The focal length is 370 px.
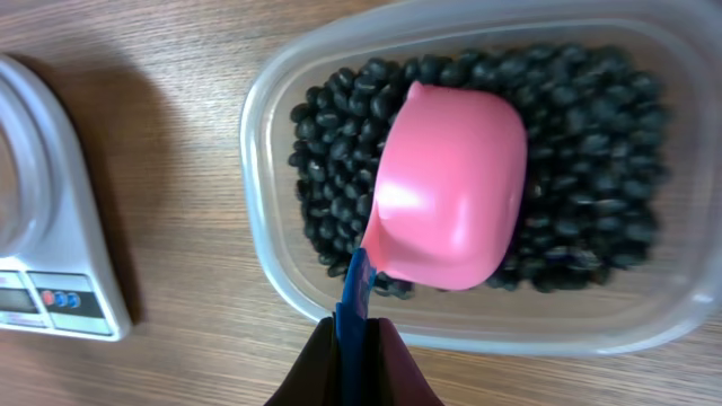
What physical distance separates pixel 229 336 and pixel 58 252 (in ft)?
0.45

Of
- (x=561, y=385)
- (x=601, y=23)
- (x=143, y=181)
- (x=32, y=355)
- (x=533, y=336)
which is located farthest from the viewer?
(x=32, y=355)

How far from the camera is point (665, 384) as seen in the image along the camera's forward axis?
0.613 feet

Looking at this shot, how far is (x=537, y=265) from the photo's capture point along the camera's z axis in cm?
14.6

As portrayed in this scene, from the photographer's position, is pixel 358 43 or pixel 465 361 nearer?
pixel 358 43

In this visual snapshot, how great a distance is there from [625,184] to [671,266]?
0.257 feet

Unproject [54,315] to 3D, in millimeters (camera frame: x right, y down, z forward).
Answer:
(-243, 91, 290)

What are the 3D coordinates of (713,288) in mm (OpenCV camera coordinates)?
(105, 25, 107)

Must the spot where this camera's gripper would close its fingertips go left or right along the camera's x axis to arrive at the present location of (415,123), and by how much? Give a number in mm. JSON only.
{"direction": "right", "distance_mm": 20}

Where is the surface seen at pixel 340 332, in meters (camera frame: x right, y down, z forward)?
(-0.004, 0.029, 0.081)

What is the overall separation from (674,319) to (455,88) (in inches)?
4.04

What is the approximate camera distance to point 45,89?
0.24 meters

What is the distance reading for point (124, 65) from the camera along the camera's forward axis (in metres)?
0.23

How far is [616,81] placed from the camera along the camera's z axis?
0.12m

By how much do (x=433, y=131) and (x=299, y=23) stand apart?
116 millimetres

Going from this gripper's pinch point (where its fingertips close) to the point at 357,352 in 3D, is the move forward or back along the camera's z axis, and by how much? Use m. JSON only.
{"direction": "back", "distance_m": 0.017}

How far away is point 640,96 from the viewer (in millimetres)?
121

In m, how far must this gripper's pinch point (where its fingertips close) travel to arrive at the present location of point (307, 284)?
0.06

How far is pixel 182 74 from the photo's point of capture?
0.733 feet

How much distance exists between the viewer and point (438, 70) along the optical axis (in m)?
0.13

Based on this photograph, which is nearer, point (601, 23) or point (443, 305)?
point (601, 23)

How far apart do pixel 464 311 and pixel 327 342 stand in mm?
149

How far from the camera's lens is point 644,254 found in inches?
5.09

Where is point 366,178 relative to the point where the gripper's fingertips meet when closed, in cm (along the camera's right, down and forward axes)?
(0.4, -4.4, 5.1)

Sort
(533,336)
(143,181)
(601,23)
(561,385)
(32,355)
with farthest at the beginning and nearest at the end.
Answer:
(32,355), (143,181), (561,385), (533,336), (601,23)

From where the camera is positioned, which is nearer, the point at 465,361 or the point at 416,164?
the point at 416,164

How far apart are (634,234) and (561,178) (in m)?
0.03
